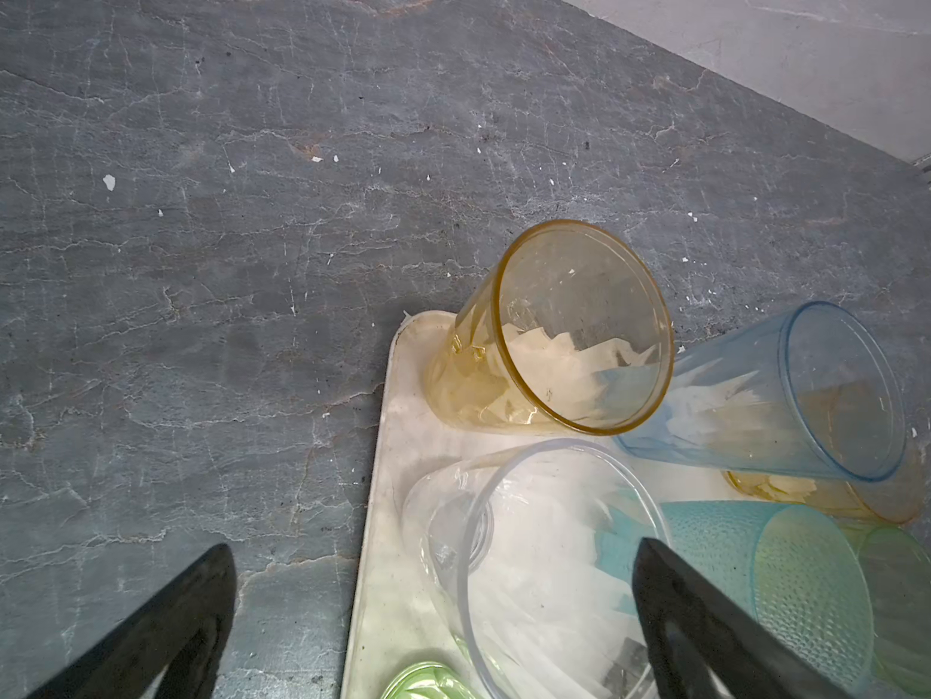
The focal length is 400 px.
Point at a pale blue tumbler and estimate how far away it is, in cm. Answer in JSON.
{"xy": [781, 400], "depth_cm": 18.8}
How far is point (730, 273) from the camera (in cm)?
40.9
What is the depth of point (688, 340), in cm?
36.7
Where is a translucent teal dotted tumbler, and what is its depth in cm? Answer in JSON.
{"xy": [774, 555], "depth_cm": 18.9}
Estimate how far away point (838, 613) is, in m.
0.19
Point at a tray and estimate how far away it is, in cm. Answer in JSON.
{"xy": [399, 634], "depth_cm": 23.6}
